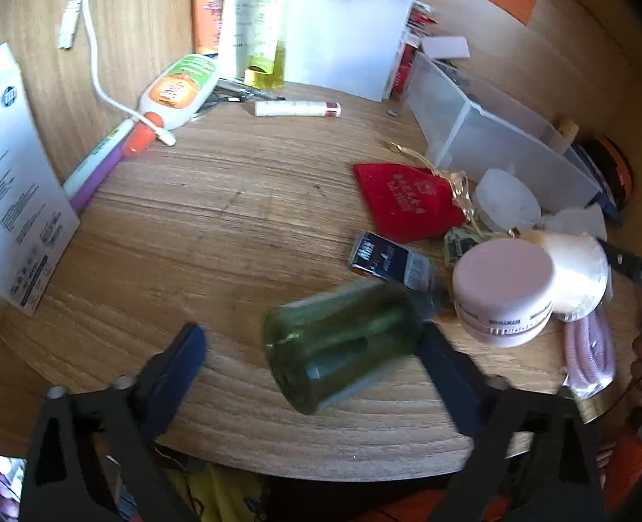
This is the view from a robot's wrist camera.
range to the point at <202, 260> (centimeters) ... 13.6
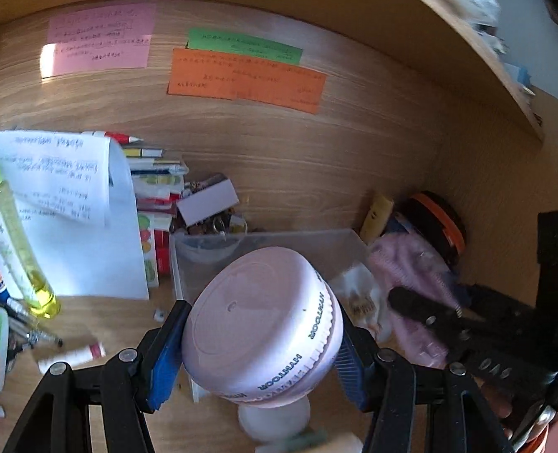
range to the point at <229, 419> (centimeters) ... 18.6
